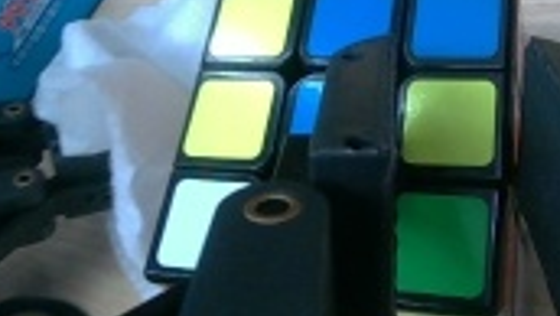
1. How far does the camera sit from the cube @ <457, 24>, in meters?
0.098 metres
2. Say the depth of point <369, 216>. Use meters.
0.075 metres
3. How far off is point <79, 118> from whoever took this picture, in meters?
0.197 metres
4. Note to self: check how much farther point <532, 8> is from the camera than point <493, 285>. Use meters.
0.084 metres
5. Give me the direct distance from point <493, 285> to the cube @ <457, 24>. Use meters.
0.037 metres
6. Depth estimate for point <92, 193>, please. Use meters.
0.204 metres
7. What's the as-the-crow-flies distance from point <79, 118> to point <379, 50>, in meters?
0.122 metres
